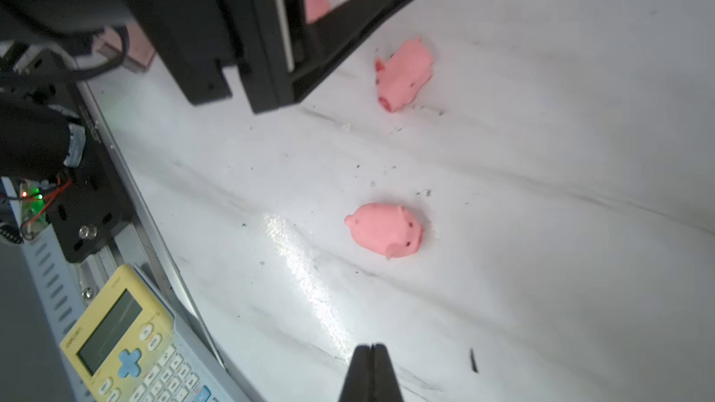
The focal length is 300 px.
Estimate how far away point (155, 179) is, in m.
0.26
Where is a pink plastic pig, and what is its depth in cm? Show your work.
Position in the image: (404, 75)
Opposite edges: (378, 89), (432, 57)
Apparent span = sqrt((432 - 378)**2 + (89 - 57)**2) = 63 px
True span ~ 4.0 cm
Distance = focal length * true span / apparent span = 300 * 4.0 / 63 = 19.0 cm
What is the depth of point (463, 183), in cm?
20.4
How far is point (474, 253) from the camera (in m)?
0.20
